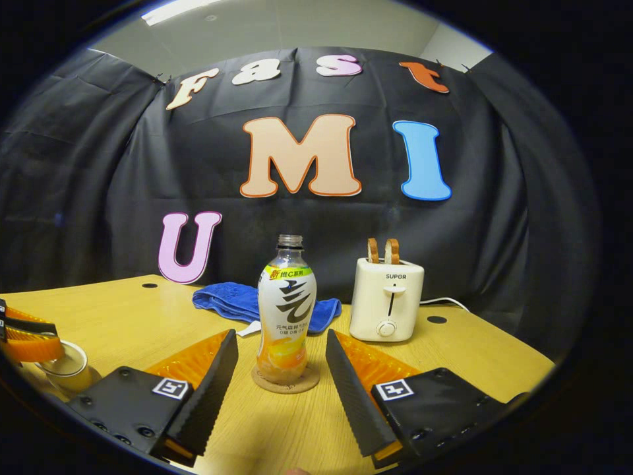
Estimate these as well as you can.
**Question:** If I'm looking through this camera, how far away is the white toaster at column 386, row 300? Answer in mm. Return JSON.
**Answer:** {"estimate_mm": 307}

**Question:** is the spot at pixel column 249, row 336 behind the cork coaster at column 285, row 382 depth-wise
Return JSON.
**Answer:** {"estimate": true}

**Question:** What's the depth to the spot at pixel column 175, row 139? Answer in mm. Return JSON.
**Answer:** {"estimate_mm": 626}

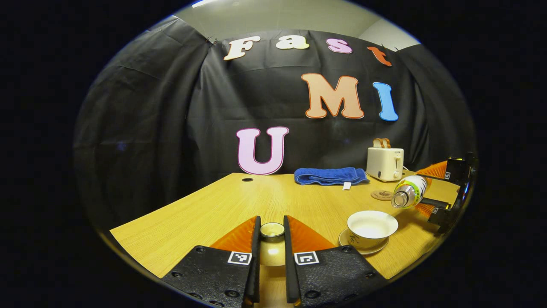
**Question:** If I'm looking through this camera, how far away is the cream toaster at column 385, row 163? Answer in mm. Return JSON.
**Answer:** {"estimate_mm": 427}

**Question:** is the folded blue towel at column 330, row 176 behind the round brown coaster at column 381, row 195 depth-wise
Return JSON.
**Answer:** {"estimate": true}

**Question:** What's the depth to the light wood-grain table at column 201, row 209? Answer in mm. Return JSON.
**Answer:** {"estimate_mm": 281}

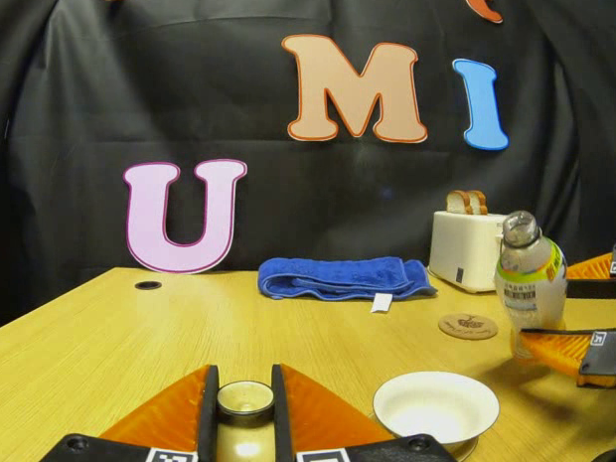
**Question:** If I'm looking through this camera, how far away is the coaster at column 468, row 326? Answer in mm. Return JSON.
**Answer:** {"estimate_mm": 386}

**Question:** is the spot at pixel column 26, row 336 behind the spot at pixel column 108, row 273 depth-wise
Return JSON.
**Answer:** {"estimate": false}

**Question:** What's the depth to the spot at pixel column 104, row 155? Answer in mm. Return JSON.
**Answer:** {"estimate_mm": 653}

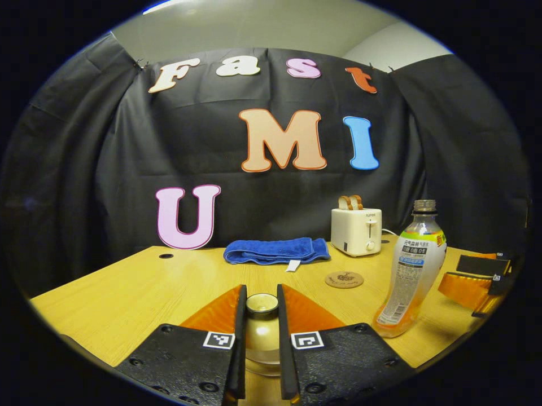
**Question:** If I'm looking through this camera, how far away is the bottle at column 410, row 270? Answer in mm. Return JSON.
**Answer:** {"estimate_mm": 123}

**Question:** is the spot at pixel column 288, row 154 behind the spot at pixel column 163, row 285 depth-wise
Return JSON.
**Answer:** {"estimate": true}

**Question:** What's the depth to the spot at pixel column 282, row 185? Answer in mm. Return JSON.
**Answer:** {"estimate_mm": 713}

